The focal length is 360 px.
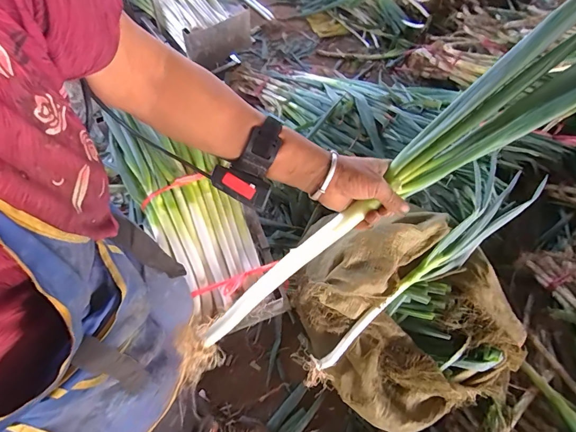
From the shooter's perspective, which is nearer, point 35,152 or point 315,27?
point 35,152

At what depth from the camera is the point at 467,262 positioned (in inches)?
39.45

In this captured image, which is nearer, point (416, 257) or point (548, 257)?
point (416, 257)

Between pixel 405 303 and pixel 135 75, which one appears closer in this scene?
pixel 135 75

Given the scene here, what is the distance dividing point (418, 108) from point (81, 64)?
1117 mm

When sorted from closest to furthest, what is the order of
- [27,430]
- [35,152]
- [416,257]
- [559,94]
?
[35,152], [27,430], [559,94], [416,257]

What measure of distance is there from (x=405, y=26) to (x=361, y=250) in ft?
4.58

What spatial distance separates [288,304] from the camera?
108.5 cm

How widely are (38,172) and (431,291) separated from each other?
0.93m

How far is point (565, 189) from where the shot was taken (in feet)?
4.68

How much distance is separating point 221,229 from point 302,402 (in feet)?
1.92

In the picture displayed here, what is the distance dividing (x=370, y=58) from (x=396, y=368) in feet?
4.66

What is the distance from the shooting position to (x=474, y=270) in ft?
3.21

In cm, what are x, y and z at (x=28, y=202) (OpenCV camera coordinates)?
(-16.4, -0.9, 22.6)

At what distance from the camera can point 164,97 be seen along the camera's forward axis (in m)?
0.36

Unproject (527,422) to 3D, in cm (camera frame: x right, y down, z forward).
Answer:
(67.2, 57.8, 100.3)

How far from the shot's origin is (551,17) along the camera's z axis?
43.9 centimetres

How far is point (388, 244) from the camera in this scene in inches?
35.05

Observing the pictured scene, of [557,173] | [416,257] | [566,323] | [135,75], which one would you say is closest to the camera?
[135,75]

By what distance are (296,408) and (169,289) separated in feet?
2.13

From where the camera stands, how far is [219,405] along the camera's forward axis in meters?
1.05

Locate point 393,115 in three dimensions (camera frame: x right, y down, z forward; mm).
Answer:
(350, -332, 1185)

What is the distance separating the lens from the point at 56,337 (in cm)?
35.0
